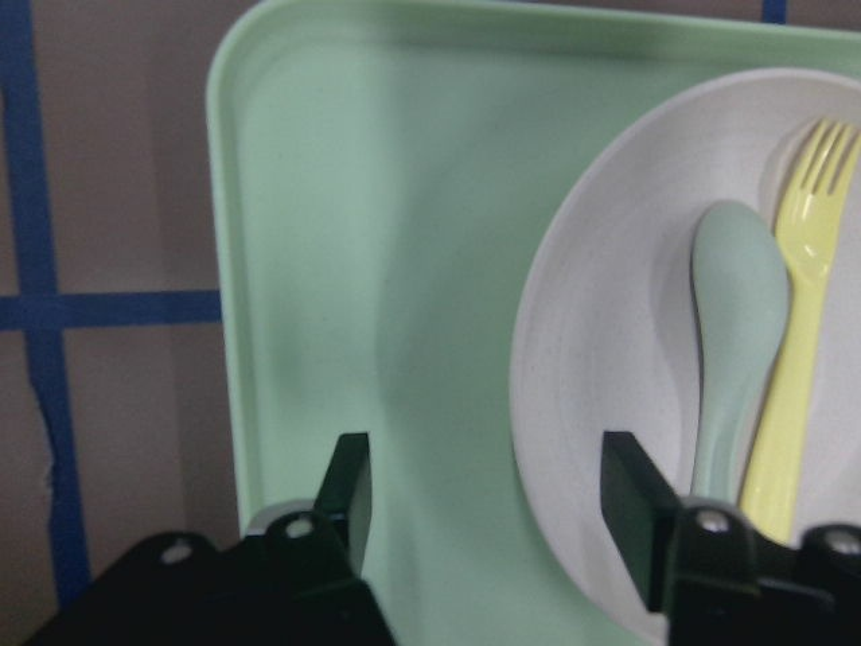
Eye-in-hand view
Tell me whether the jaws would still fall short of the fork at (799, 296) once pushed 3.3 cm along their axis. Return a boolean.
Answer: true
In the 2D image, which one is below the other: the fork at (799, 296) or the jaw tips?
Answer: the jaw tips
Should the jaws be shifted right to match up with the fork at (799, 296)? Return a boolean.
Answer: true
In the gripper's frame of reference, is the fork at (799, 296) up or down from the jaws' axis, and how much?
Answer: 3.3 cm up
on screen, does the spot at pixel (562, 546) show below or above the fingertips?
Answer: below
